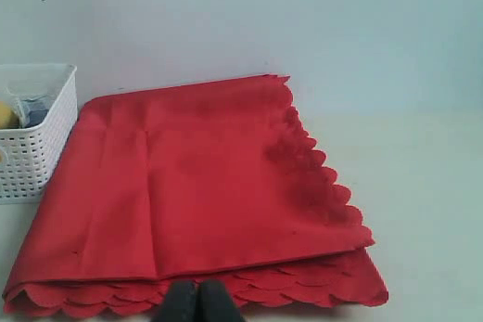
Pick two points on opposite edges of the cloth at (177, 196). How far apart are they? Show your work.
Real size ≈ 30.6 cm
Edge pixels: (41, 202), (348, 189)
Size in the image = √((348 - 41)² + (202 - 189)²) = 307 px
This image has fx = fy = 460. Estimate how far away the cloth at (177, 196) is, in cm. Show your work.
Depth = focal length · real size / size in the image = 460 · 30.6 / 307 = 45.9 cm
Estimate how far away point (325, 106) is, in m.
0.684
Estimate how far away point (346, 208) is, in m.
0.428
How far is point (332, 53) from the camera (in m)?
0.641
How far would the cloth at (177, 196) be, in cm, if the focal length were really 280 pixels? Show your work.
Depth = focal length · real size / size in the image = 280 · 30.6 / 307 = 27.9 cm
